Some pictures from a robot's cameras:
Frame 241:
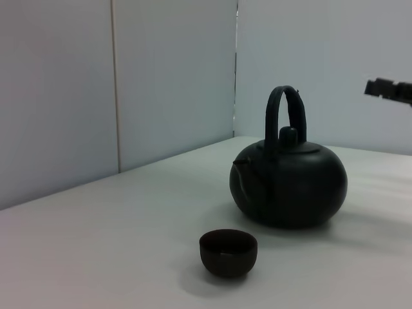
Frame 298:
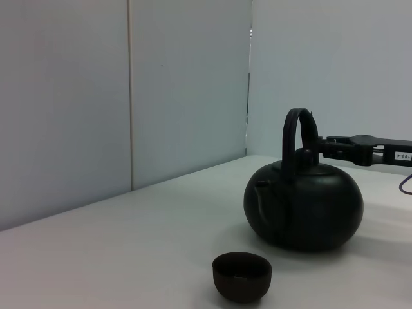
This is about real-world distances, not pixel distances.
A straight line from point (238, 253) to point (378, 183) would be 48.2 cm long.
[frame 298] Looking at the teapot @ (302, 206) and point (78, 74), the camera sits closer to the teapot @ (302, 206).
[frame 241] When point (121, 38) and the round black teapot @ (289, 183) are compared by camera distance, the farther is point (121, 38).
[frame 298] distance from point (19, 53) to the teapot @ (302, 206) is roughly 37.2 cm
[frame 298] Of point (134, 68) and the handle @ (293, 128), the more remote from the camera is point (134, 68).
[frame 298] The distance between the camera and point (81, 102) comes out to 55.5 cm.
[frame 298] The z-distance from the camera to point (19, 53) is 47.4 cm.
